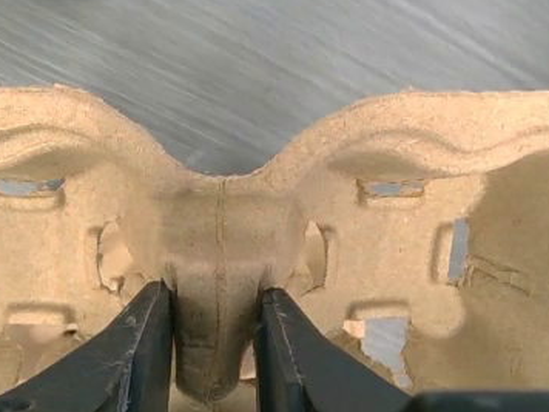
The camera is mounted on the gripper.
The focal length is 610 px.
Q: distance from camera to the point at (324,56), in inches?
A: That's 16.4 in.
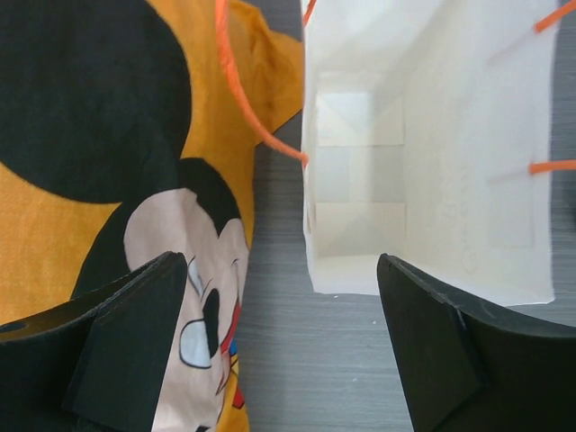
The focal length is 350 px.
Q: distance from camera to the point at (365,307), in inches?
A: That's 16.9 in.
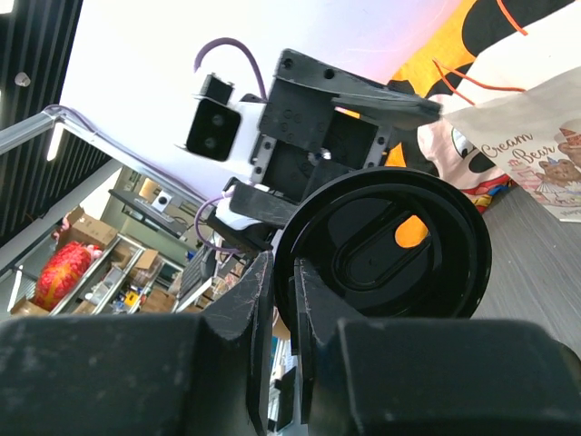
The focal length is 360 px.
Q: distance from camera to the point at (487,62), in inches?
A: That's 18.5 in.
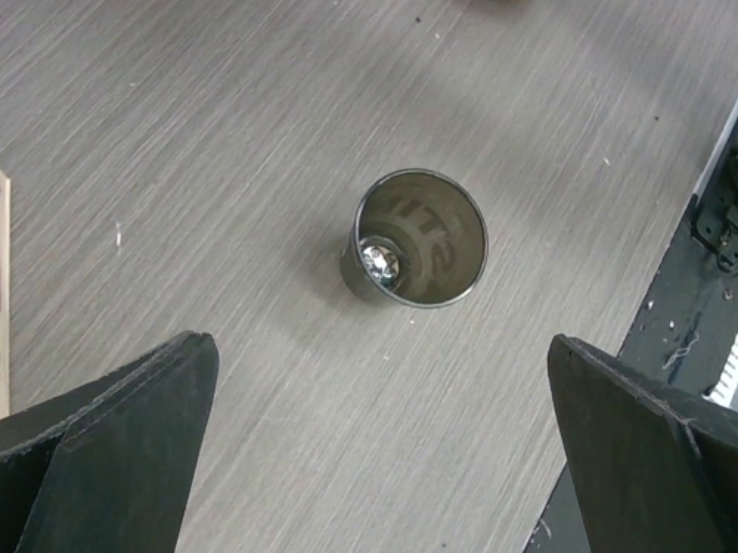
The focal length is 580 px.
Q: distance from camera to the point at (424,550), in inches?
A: That's 16.4 in.
